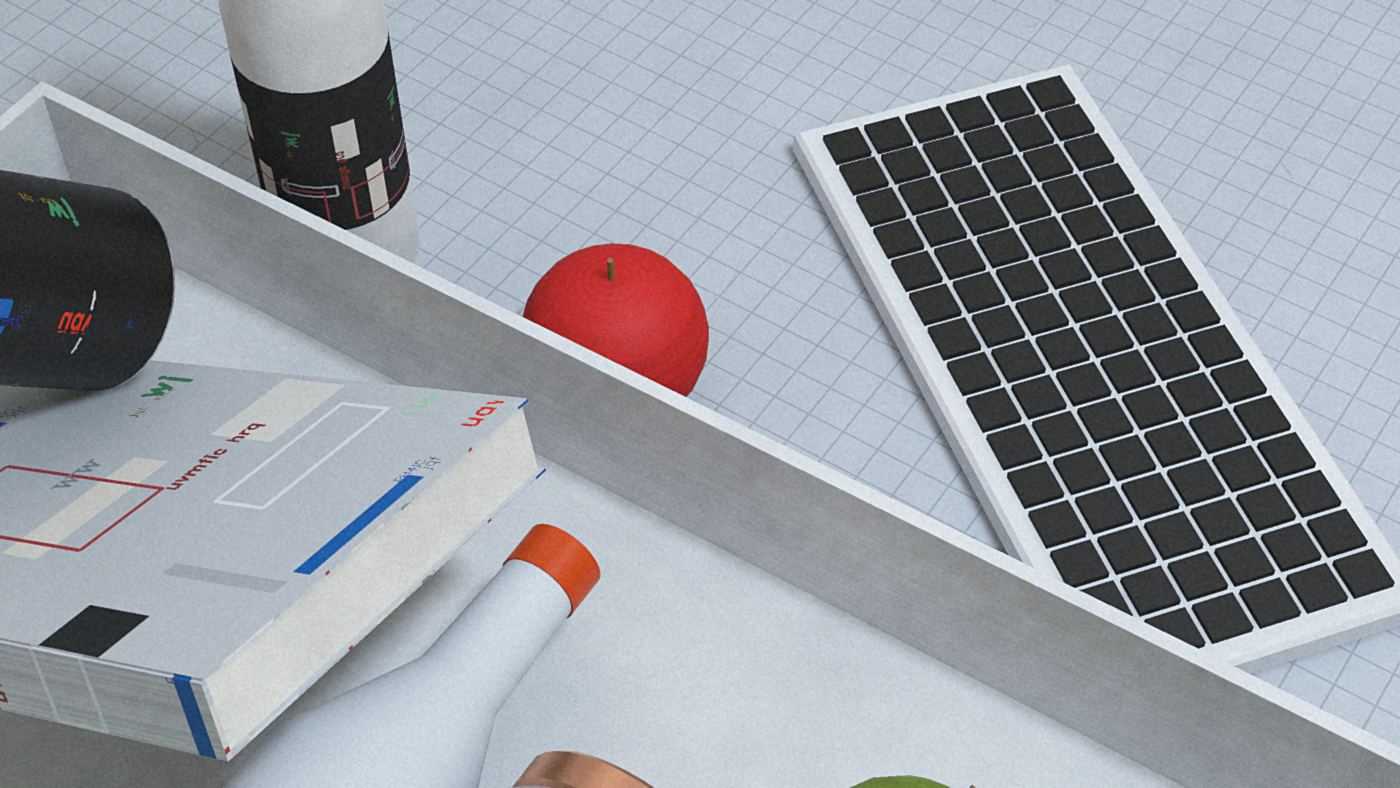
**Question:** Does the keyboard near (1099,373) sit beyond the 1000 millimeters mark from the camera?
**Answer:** no

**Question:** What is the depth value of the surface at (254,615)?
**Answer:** 631 millimeters

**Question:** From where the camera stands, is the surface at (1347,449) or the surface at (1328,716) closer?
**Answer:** the surface at (1328,716)

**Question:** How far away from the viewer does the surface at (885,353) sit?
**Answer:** 881 millimeters

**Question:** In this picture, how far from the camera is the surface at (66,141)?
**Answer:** 886 millimeters

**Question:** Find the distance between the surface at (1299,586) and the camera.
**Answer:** 790 millimeters

